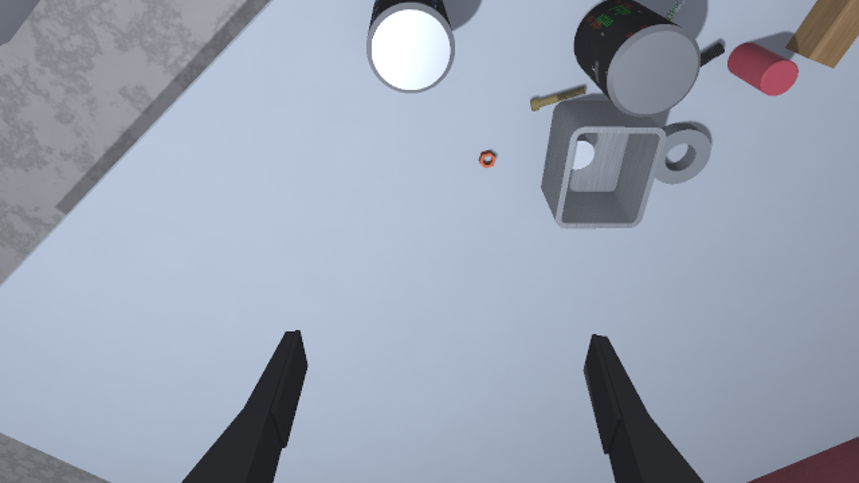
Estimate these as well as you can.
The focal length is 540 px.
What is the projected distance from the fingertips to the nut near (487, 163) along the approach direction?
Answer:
0.413 meters
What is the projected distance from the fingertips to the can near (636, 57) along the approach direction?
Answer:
0.320 meters
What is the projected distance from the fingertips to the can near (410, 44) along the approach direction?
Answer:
0.296 meters
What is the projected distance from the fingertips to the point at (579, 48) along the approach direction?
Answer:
0.404 meters
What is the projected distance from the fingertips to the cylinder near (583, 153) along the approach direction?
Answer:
0.388 meters
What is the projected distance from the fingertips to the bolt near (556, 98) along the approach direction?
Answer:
0.415 meters
